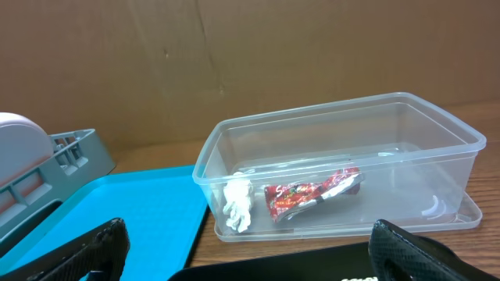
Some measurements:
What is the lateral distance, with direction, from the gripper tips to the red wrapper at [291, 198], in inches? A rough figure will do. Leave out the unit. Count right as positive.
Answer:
+2
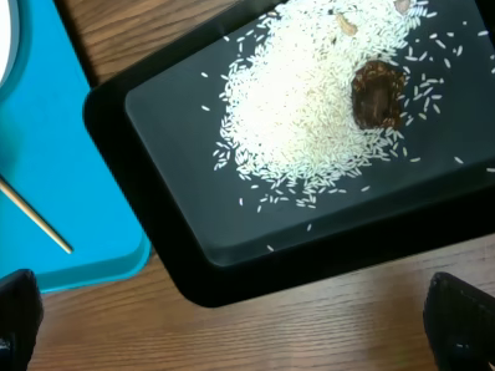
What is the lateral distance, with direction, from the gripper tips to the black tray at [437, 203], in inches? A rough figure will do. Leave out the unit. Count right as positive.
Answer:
+5
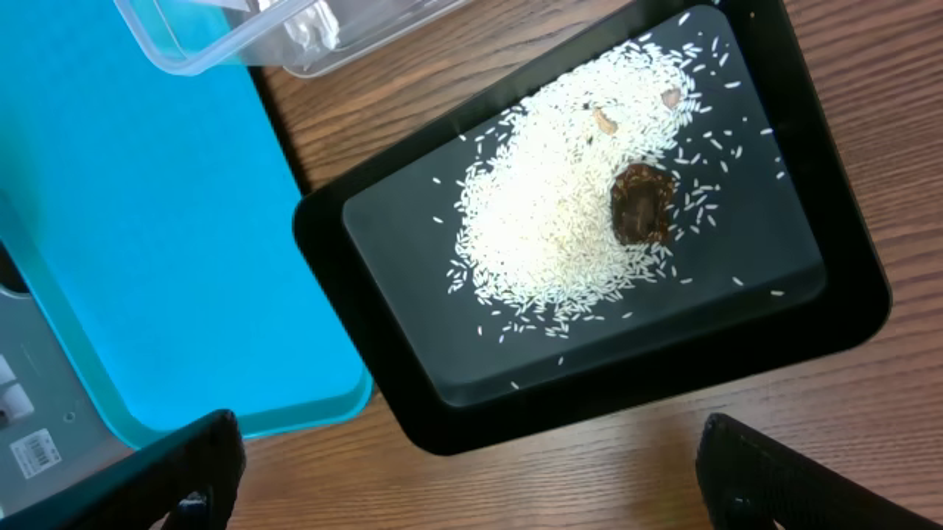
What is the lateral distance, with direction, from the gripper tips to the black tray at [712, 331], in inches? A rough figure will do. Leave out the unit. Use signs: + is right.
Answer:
+5
